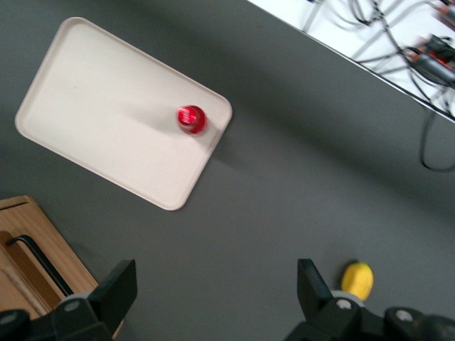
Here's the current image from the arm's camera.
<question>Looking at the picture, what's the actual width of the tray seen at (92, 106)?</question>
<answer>26.9 cm</answer>
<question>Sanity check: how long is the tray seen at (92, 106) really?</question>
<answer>39.2 cm</answer>
